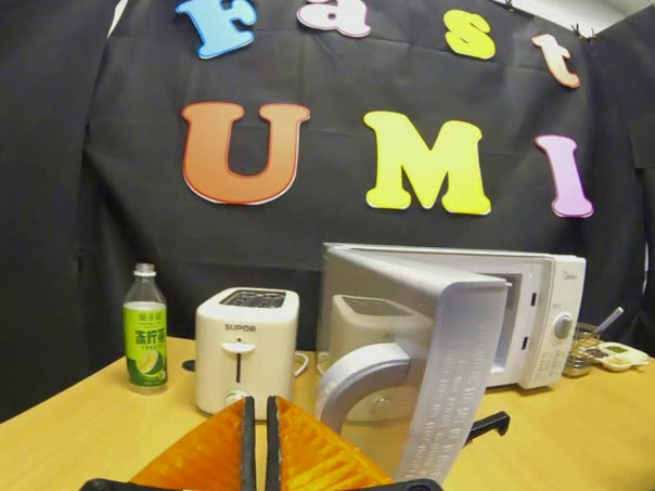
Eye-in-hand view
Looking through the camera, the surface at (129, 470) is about 22 centimeters away.
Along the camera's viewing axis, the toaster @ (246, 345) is 36 centimeters out.
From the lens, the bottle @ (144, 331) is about 38 centimeters away.
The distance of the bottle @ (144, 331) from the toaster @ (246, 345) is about 14 centimeters.
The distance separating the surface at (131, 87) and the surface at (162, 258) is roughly 54 centimeters.
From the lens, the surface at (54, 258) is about 61 centimeters away.
